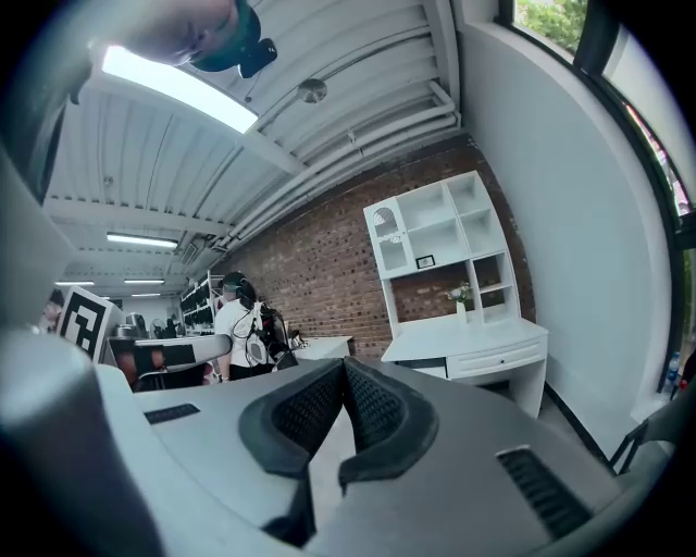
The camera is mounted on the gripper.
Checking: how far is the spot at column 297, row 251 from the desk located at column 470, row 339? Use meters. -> 2.07
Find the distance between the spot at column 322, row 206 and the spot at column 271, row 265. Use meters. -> 1.20
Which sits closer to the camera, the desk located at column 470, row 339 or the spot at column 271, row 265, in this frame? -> desk located at column 470, row 339
